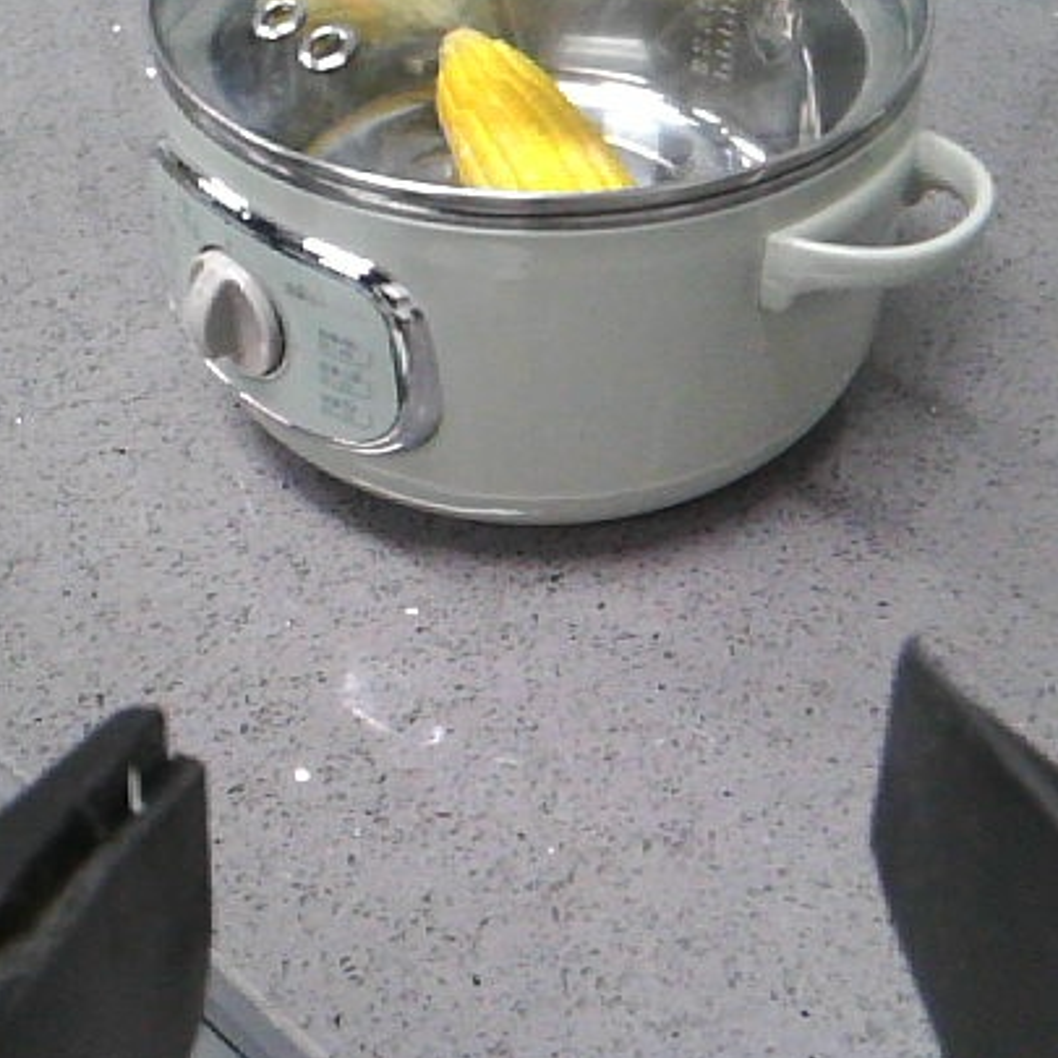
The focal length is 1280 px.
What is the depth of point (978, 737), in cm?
9.9
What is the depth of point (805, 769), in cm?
36.6
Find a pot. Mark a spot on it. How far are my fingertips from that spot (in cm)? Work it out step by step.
Where the fingertips would meet: at (541, 790), depth ≈ 11.7 cm
Pot: at (474, 351), depth ≈ 34.6 cm
Ahead = object depth - fingertip depth = 34.6 - 11.7 = 22.9 cm
Right of the fingertips ≈ -1.2 cm
Down from the fingertips ≈ -5.5 cm
Distance = √(ahead² + right² + down²) = √(22.9² + (-1.2)² + (-5.5)²) = 23.6 cm
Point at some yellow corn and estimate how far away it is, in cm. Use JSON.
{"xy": [513, 129], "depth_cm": 43.2}
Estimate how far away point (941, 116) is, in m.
0.603
